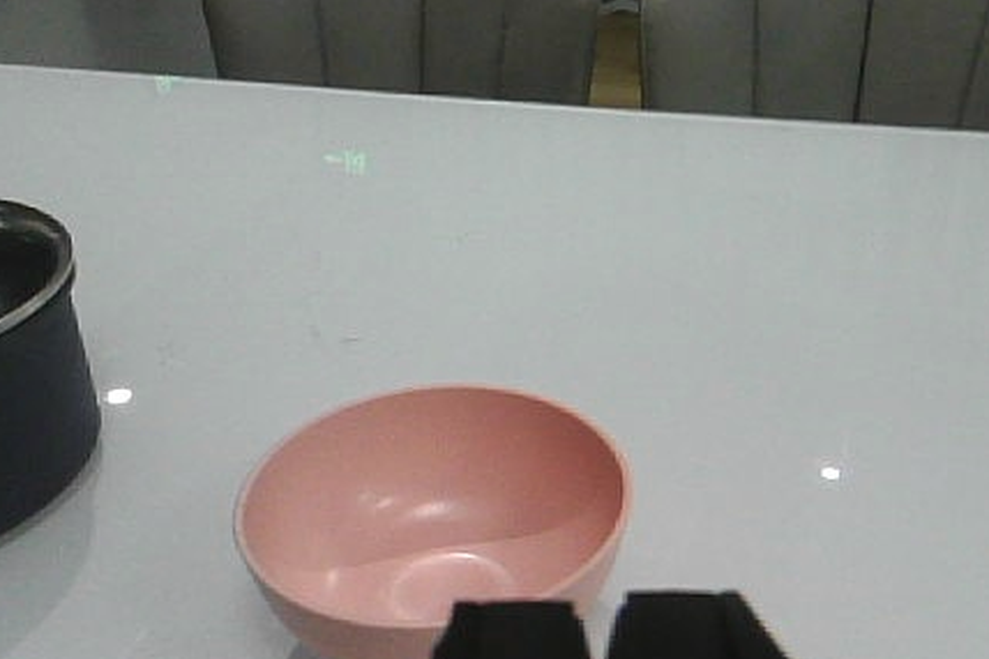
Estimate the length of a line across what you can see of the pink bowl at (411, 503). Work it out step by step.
Actual size: about 13.2 cm
Edge pixels: (264, 592), (613, 448)
Size in the image = sqrt((613 - 264)^2 + (592 - 448)^2) = 378 px
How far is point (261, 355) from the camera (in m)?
0.58
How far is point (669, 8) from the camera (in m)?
1.19
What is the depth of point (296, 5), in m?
1.36
